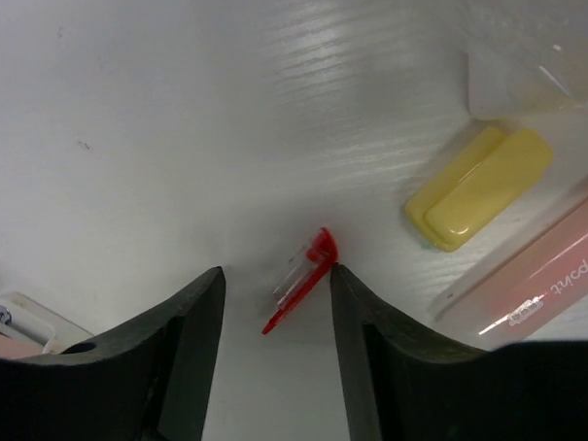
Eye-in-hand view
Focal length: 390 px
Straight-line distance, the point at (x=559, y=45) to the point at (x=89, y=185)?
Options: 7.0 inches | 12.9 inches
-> 7.0 inches
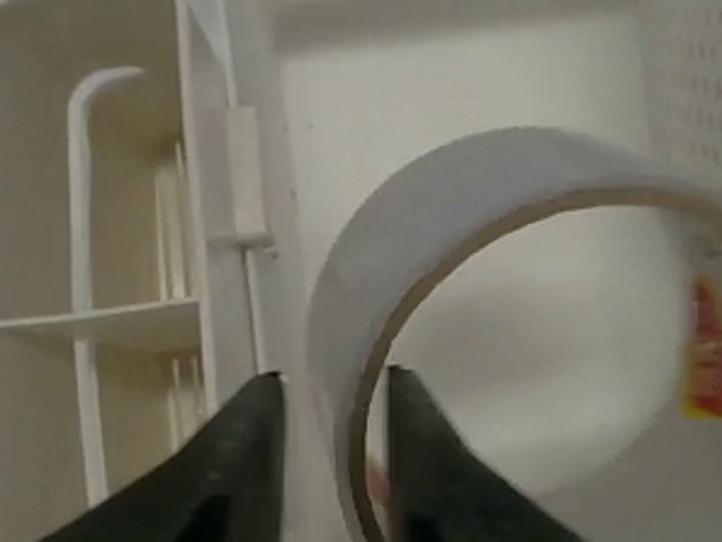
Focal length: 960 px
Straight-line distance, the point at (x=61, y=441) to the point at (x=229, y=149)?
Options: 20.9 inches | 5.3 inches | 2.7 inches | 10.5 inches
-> 2.7 inches
